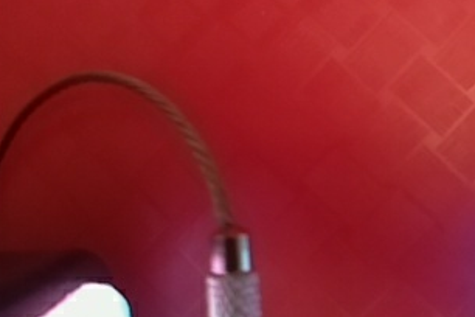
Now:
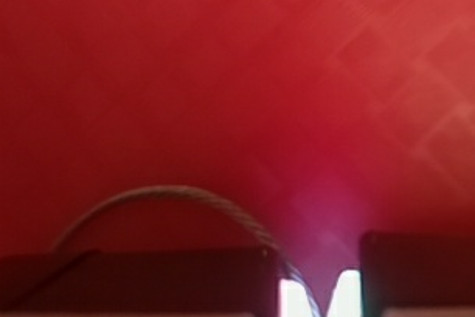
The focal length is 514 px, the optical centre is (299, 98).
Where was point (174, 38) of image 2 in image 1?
[66, 4]
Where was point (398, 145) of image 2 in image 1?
[277, 93]
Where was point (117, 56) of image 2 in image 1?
[15, 25]
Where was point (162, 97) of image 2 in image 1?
[56, 60]
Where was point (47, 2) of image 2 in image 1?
out of view
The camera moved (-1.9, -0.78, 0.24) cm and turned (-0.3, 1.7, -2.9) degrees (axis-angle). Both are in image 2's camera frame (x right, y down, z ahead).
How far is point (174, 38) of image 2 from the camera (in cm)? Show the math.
Match in image 1: (66, 4)
Lens distortion: too large to triangulate
Depth ≈ 7.3 cm
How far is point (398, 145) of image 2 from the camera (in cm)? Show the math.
Match in image 1: (277, 93)
Lens distortion: small
Without the rotation = (277, 93) rotated by (0.3, -1.7, 2.9) degrees = (262, 89)
Parallax in x = 262 - 398 = -136 px
Pixels from centre = 262 - 299 = -37 px
Depth = (focal length * move right - pixels from centre * move ahead) / parallax = (514 * (-1.9) - (-37) * 0.24) / (-136) = (-976.6 - (-8.88)) / (-136) = -967.72 / (-136) = 7.1 cm
